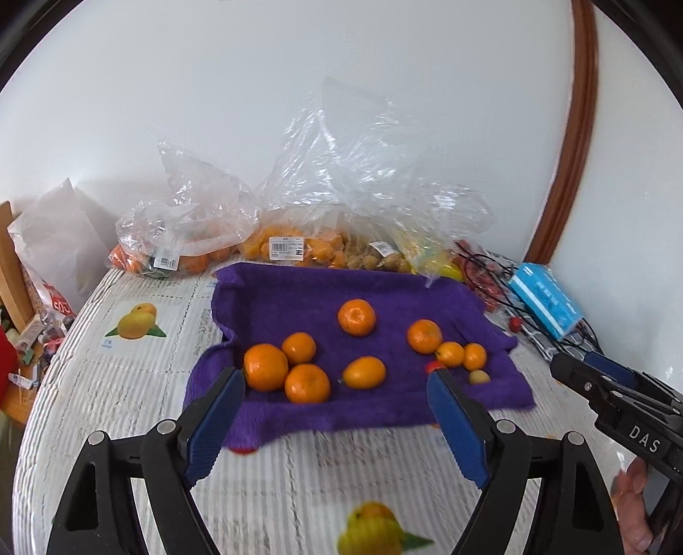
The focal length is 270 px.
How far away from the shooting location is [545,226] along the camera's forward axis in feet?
1.881

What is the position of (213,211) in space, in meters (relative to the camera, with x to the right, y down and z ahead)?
(-0.151, -0.081, 0.292)

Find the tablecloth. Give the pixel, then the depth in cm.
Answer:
(133,389), 19.5 cm

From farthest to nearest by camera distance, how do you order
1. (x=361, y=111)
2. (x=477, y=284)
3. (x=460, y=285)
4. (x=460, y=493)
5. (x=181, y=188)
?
(x=477, y=284), (x=460, y=285), (x=361, y=111), (x=181, y=188), (x=460, y=493)

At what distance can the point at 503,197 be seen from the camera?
55.0cm

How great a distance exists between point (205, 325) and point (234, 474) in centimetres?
17.8

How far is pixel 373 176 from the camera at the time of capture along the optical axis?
0.303 metres

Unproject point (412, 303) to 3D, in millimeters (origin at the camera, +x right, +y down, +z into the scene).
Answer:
(105, 37, 392)

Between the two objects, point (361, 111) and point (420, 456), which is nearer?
point (420, 456)

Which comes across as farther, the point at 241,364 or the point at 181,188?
the point at 181,188

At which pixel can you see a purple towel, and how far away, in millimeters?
(296, 296), 355 millimeters

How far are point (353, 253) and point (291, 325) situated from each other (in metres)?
0.175

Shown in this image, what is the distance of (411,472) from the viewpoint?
18.9 cm

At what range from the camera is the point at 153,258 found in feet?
1.017

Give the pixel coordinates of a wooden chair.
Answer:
(5, 265)

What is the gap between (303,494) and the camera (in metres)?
0.161

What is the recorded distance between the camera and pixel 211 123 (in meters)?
0.379

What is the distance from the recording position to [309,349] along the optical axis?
10.28 inches

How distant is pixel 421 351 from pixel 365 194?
18.7 centimetres

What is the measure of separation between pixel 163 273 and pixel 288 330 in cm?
20.8
